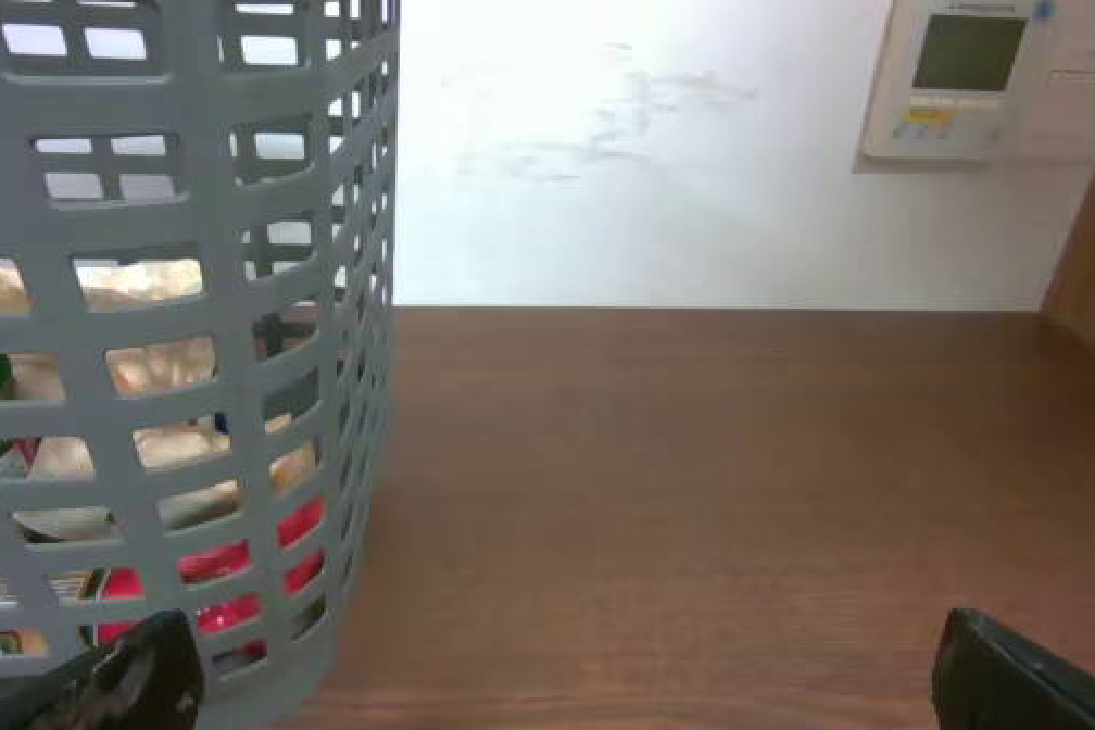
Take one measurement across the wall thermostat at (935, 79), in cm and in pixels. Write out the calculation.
True size ~ 12.7 cm
Edge pixels: (876, 79), (1033, 79)
Apparent size = 1033 - 876 = 157 px
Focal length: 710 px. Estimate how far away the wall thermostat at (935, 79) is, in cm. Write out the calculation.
Depth = focal length * true size / apparent size = 710 * 12.7 / 157 = 57.4 cm
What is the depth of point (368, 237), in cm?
25.1
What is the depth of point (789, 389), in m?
0.516
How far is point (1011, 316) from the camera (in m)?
0.669
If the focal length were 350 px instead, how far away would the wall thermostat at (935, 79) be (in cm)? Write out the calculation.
Depth = focal length * true size / apparent size = 350 * 12.7 / 157 = 28.3 cm
